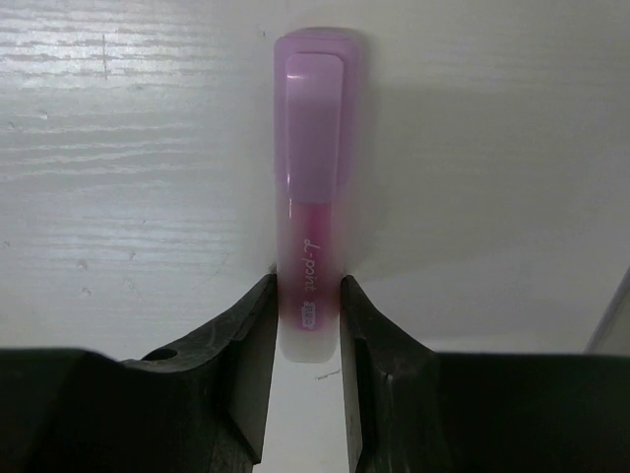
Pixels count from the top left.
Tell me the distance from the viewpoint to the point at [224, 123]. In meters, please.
Its depth is about 0.118 meters.

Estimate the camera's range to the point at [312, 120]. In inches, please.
4.2 inches, roughly.

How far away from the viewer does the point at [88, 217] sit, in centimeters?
About 13.0 centimeters from the camera.

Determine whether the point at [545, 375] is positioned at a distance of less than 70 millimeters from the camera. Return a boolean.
true

